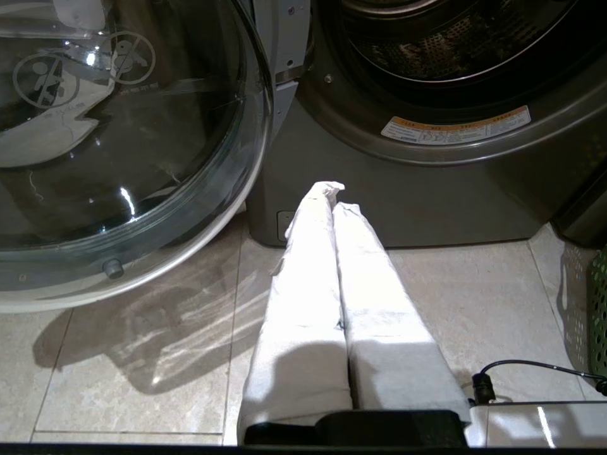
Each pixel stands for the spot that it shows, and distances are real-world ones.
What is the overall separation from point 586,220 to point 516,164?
31.2cm

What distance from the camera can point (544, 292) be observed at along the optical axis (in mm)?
913

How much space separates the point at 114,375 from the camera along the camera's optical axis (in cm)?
78.0

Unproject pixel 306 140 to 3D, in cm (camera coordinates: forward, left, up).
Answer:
(67.1, -0.4, 14.1)

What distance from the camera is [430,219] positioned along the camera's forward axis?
86.5 centimetres

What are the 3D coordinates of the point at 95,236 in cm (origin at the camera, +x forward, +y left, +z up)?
(47.5, 24.5, -1.1)

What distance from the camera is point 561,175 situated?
30.98 inches

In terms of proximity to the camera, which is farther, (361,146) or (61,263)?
(361,146)

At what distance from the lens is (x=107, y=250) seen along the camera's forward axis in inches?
18.56

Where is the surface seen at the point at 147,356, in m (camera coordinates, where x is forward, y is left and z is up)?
(0.803, 0.312, -0.257)

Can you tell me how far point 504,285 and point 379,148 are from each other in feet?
1.530

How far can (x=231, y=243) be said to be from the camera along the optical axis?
3.142ft

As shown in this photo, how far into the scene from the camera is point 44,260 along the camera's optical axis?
45.1cm

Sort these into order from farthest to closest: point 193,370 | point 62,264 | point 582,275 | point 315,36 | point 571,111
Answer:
point 582,275
point 193,370
point 571,111
point 315,36
point 62,264

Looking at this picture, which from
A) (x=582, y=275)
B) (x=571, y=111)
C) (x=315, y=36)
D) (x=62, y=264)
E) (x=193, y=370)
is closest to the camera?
(x=62, y=264)

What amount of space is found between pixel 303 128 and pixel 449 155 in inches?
10.37

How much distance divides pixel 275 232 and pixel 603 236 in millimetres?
736

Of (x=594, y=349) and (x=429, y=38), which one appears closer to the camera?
(x=594, y=349)

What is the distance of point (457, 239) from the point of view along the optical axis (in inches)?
36.92

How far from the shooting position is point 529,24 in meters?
0.755

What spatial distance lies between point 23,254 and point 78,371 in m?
0.438

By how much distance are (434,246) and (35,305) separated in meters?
0.818
